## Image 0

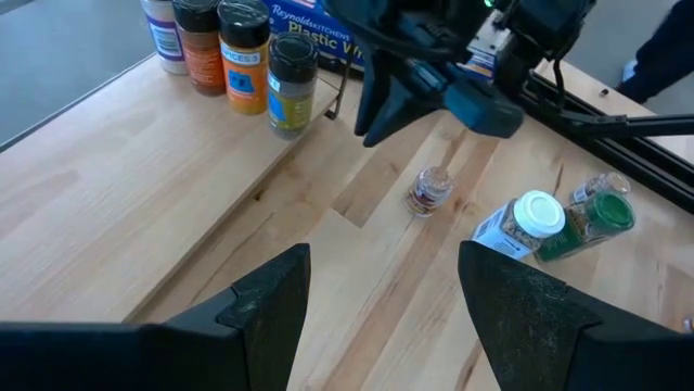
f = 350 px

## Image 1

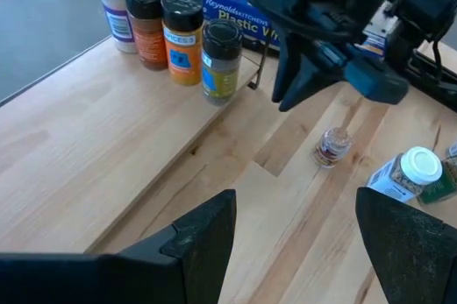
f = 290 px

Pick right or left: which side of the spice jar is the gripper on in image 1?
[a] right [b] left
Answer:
b
